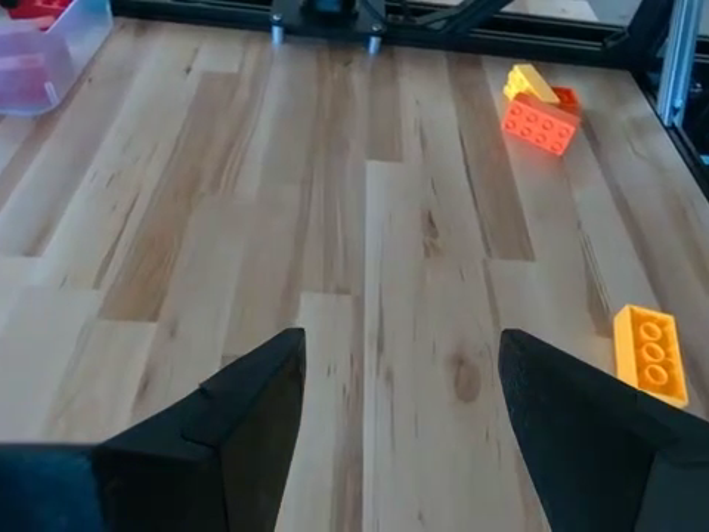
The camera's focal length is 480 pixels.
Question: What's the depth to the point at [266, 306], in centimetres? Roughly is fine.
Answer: 32 centimetres

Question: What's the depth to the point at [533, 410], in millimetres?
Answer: 90 millimetres

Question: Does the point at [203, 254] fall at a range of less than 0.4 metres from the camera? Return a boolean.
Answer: true

